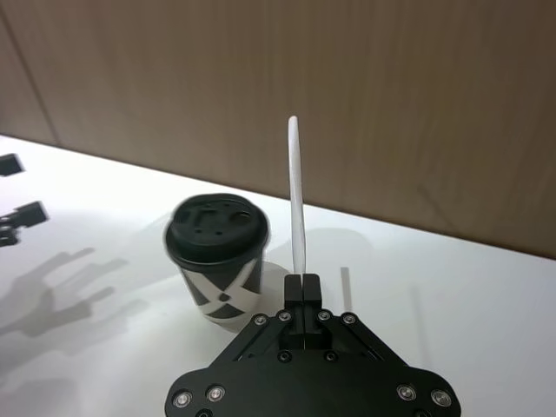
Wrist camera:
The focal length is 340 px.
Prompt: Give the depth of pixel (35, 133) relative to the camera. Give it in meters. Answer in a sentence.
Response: Measured from the camera, pixel (35, 133) is 0.617 m away.

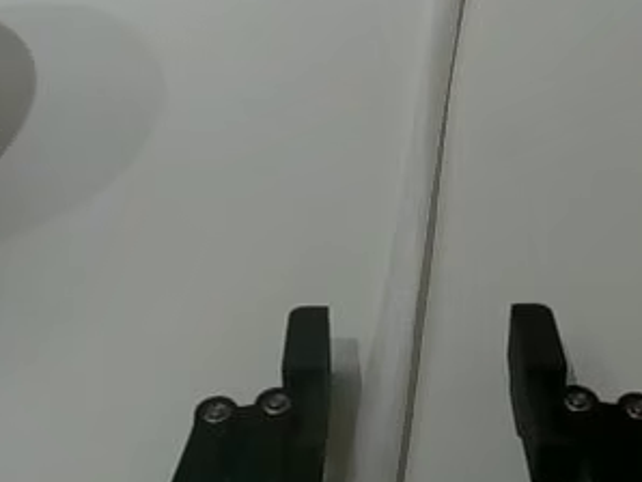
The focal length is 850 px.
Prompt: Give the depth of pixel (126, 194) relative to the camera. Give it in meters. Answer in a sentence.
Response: Measured from the camera, pixel (126, 194) is 0.213 m away.

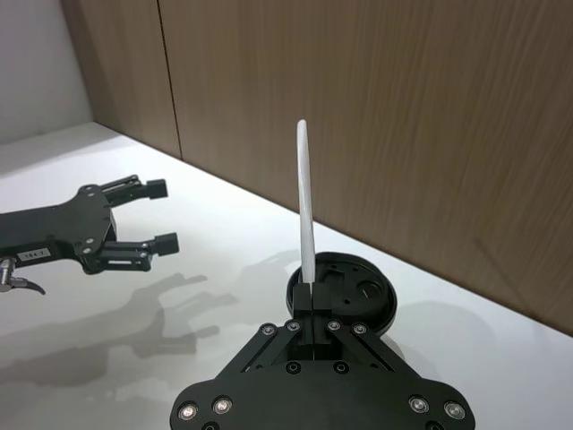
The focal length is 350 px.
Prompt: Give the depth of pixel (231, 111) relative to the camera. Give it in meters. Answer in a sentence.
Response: Measured from the camera, pixel (231, 111) is 0.510 m away.

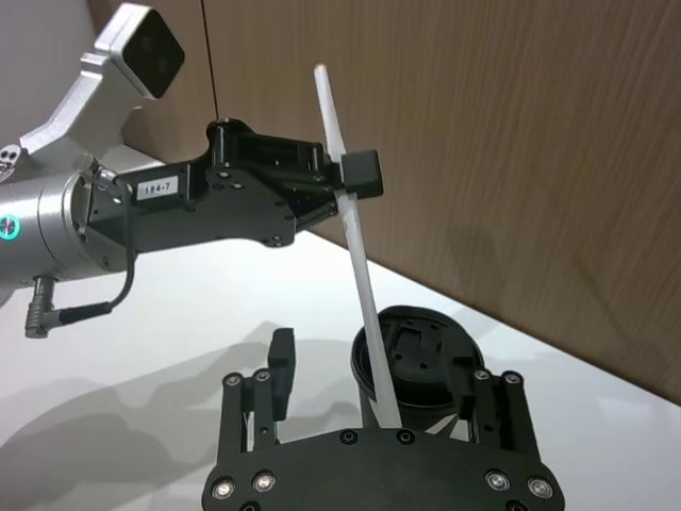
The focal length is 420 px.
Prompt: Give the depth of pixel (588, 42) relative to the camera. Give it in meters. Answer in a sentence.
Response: Measured from the camera, pixel (588, 42) is 0.276 m away.

